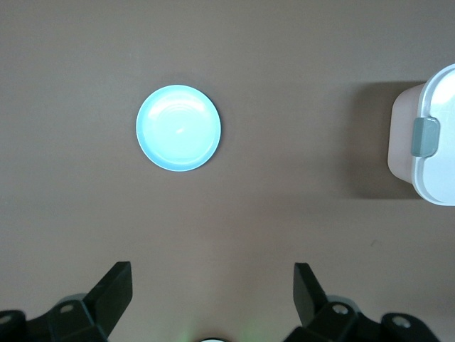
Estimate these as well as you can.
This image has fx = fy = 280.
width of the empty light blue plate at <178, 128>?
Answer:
18.6 centimetres
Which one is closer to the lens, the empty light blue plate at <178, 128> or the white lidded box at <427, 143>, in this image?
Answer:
The white lidded box
